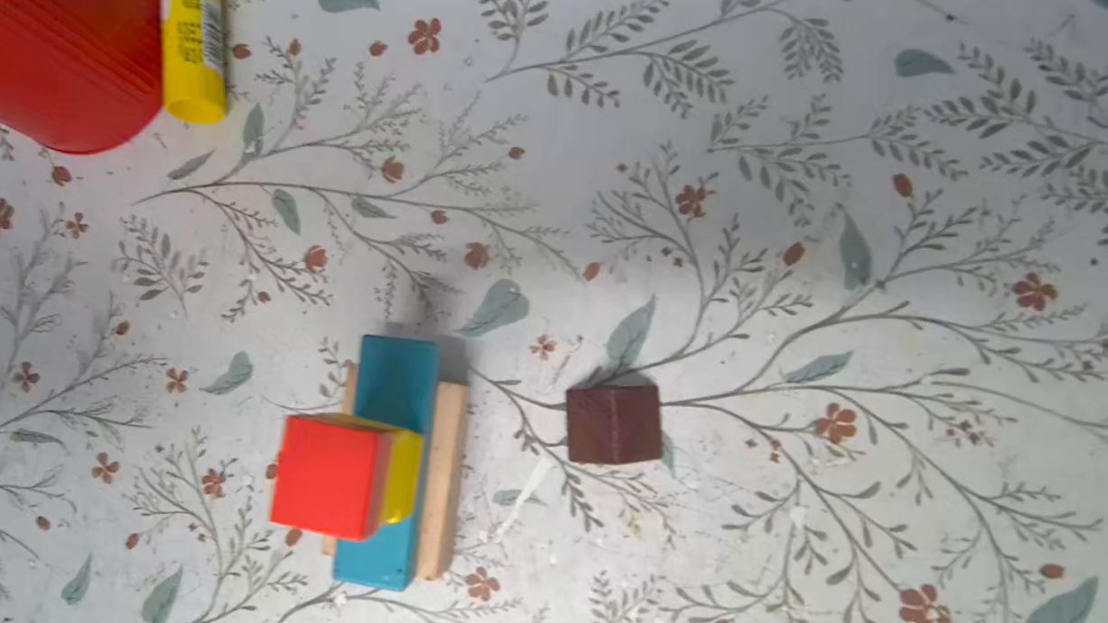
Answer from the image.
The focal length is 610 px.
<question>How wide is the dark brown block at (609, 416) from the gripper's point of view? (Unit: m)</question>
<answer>0.039 m.</answer>
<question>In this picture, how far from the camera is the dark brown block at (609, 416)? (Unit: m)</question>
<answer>0.245 m.</answer>
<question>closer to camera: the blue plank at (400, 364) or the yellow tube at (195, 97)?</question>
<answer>The blue plank.</answer>
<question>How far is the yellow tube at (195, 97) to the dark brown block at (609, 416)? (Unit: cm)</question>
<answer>22.9 cm.</answer>
